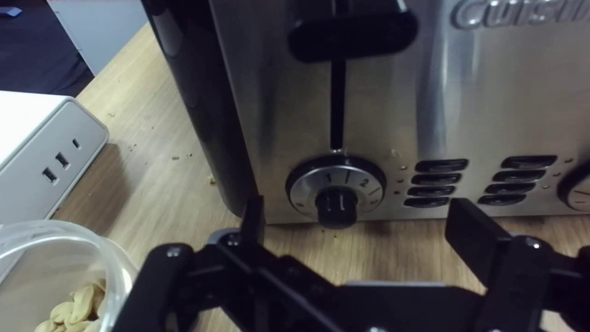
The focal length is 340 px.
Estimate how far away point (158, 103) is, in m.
0.31
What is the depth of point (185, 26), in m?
0.11
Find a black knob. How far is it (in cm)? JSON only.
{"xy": [337, 208], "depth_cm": 16.0}
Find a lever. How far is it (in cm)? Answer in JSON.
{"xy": [352, 36], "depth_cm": 10.6}
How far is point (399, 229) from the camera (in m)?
0.21
